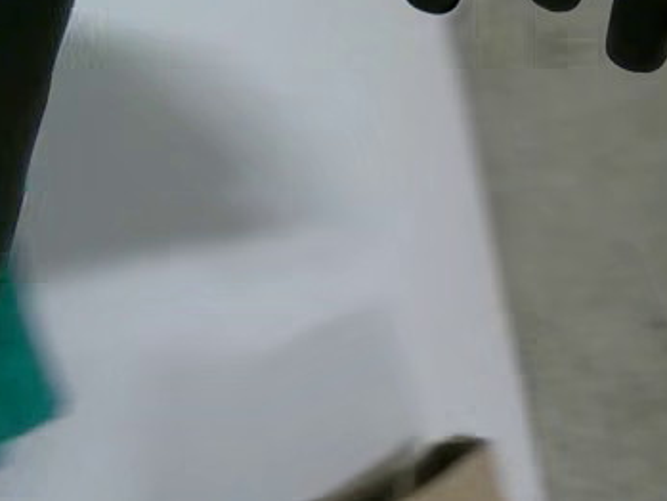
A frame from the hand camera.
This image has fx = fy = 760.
viewer distance to pixel column 612, row 318	20.2in
pixel column 595, row 289/pixel column 237, row 257 farther from lens	pixel column 595, row 289
depth of pixel column 547, row 412	21.5in
pixel column 595, row 289 → pixel column 650, row 383 length	3.0in
farther object (pixel column 335, row 410 | pixel column 660, row 173)	pixel column 660, row 173
pixel column 650, row 383 depth value	19.9in
point-to-point distance pixel column 547, row 412–pixel column 237, row 257	13.8in
